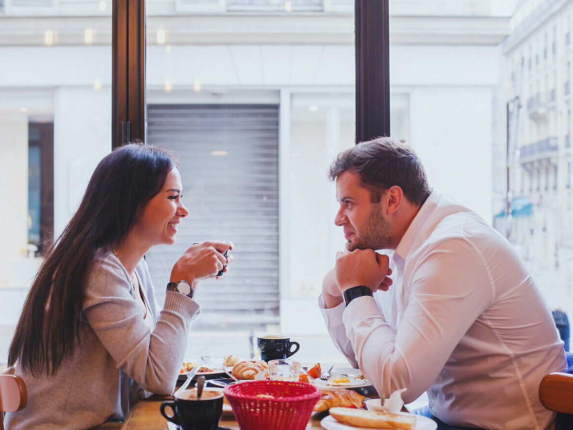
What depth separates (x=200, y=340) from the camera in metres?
2.67

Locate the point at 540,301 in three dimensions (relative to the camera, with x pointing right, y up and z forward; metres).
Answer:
(0.69, -0.23, 1.36)

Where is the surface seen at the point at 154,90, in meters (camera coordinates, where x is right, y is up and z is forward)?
(-0.66, 0.62, 2.53)

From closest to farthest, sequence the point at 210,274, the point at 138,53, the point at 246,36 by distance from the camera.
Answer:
the point at 210,274, the point at 138,53, the point at 246,36

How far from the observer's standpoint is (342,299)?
174 cm

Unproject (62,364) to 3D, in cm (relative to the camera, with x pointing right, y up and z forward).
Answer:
(-59, -40, 134)

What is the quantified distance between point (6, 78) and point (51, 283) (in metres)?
1.87

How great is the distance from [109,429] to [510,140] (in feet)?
7.35

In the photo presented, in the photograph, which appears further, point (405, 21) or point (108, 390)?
point (405, 21)

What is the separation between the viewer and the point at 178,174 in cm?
172

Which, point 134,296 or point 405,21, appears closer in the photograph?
point 134,296

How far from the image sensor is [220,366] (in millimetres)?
1653

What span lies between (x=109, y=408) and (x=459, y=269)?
0.98 meters

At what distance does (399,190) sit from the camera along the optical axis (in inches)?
62.4

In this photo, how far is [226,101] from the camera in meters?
2.73

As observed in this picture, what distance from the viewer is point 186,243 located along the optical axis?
265cm

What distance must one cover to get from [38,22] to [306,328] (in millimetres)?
2156

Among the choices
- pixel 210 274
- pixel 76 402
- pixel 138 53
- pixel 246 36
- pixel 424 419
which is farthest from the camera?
pixel 246 36

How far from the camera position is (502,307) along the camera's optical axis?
1310 mm

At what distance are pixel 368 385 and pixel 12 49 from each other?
255 cm

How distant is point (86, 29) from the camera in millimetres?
2458

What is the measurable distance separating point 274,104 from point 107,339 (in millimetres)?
1754

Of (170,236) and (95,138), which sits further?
(95,138)
